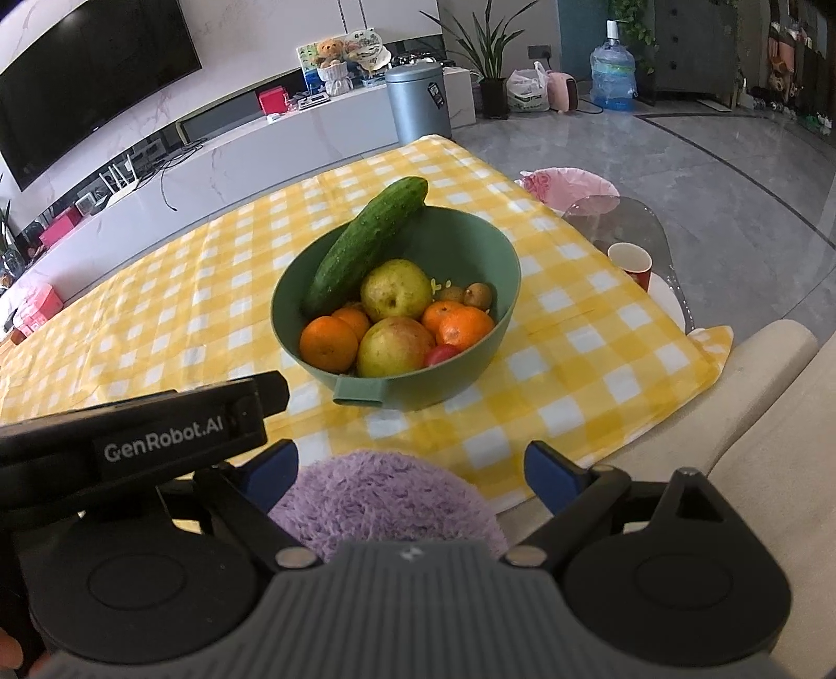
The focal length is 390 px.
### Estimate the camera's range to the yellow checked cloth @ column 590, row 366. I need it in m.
About 0.298 meters.

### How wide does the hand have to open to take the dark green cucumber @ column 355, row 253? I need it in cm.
Probably around 3.8 centimeters.

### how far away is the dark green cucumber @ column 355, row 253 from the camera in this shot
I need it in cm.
Roughly 32.4 centimeters.

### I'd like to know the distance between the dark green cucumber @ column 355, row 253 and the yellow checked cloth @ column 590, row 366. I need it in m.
Close to 0.217 meters.

